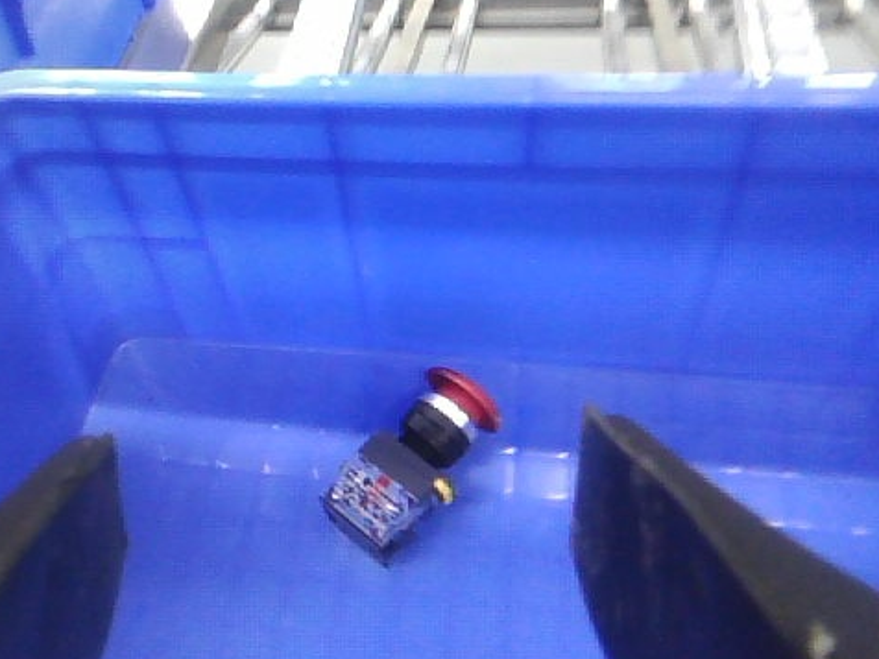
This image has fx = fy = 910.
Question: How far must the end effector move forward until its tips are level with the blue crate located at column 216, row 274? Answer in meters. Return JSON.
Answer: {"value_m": 0.275}

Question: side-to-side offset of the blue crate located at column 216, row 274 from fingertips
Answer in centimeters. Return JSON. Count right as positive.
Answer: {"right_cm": -5.5}

